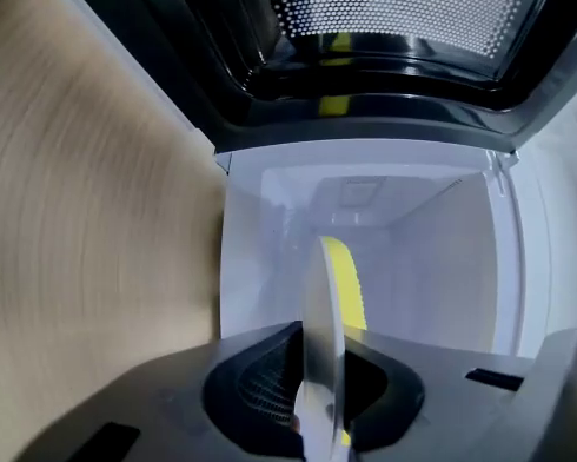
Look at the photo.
Input: Which one is less deep in the scene, the surface at [369, 269] or the surface at [457, 146]?
Output: The surface at [457, 146].
Input: Depth of the surface at [232, 171] from the viewer (inches)?
Output: 4.8 in.
Input: What is the depth value of the surface at [254, 275] (inches)?
Output: 4.5 in.
Input: What's farther from the viewpoint: the surface at [390, 142] or the surface at [203, 295]?
Output: The surface at [203, 295].
Input: Checking: how far is the surface at [240, 272] from my camera right now (inches)?
Output: 4.5 in.
Input: Give the 3D distance separating the surface at [232, 171] and the surface at [254, 275]. I need it in inches.
Output: 2.9 in.
